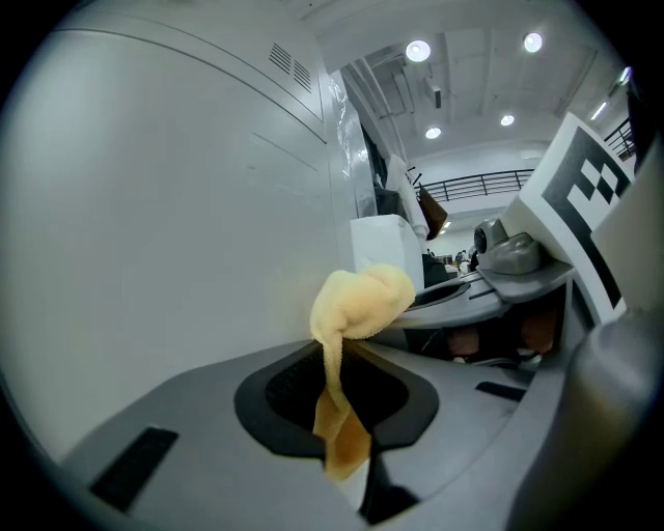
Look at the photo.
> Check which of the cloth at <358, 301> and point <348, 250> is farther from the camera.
point <348, 250>
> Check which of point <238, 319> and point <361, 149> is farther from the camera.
point <361, 149>
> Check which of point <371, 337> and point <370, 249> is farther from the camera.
point <370, 249>
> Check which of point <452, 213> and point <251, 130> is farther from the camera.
point <452, 213>
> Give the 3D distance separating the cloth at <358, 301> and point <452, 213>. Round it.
231 inches
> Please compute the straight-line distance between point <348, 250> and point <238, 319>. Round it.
5 inches
